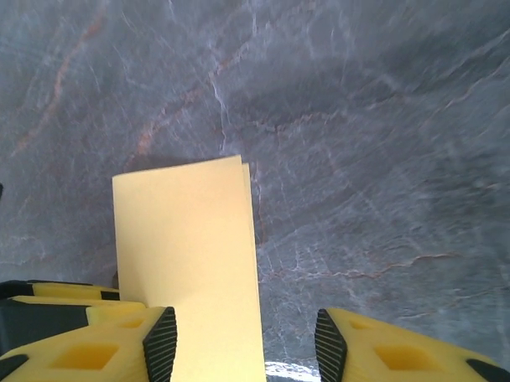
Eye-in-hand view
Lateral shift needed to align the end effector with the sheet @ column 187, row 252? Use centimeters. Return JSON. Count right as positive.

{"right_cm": -3}

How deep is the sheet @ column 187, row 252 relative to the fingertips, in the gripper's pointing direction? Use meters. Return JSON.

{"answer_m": 0.08}

